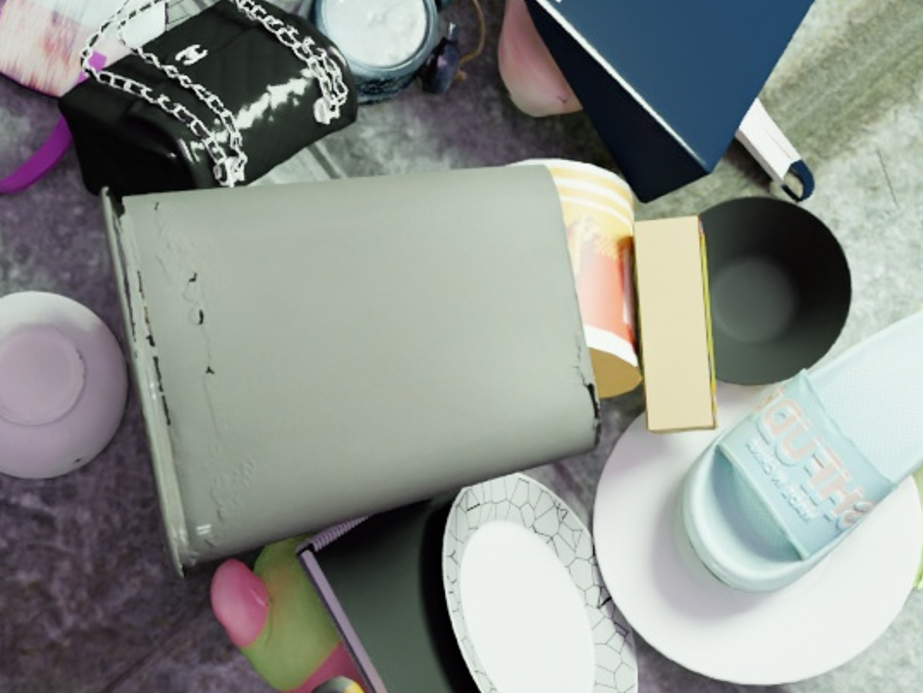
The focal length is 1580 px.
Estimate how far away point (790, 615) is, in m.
1.020
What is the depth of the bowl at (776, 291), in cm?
104.9
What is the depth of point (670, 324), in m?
0.967
